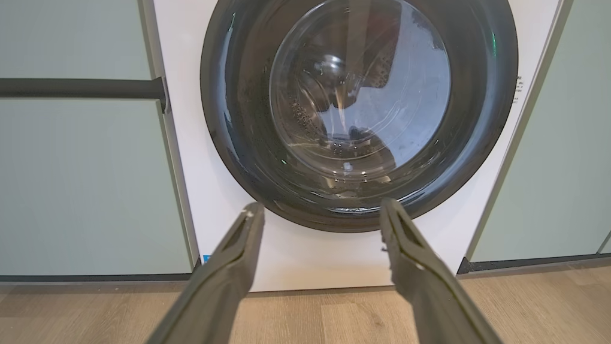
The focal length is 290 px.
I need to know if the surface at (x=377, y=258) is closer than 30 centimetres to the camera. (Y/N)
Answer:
N
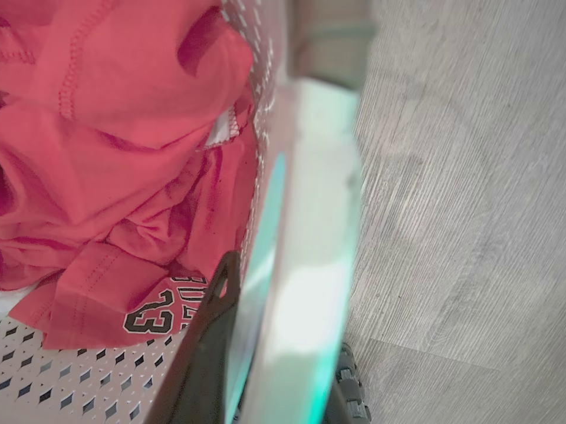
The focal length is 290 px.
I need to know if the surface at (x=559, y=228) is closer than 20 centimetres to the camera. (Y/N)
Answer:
N
